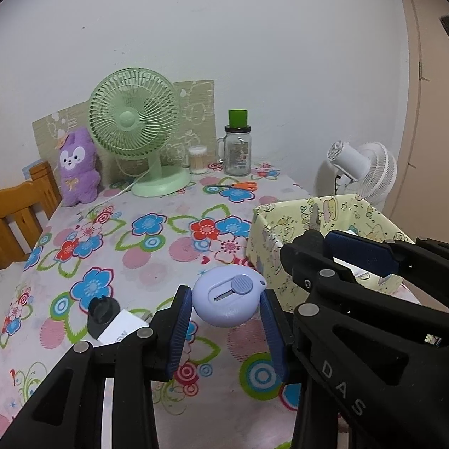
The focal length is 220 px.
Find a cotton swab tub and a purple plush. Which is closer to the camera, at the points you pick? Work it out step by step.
Cotton swab tub: pixel (198, 159), depth ~ 60.7 cm
Purple plush: pixel (77, 166), depth ~ 47.8 cm
Depths: 47.8 < 60.7
Closer to the camera: purple plush
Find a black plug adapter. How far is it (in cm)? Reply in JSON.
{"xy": [102, 309], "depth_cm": 25.6}
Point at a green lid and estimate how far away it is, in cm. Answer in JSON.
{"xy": [237, 119], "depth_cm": 51.2}
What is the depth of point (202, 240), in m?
0.389
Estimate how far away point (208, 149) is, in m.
0.673
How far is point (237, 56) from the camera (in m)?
0.504
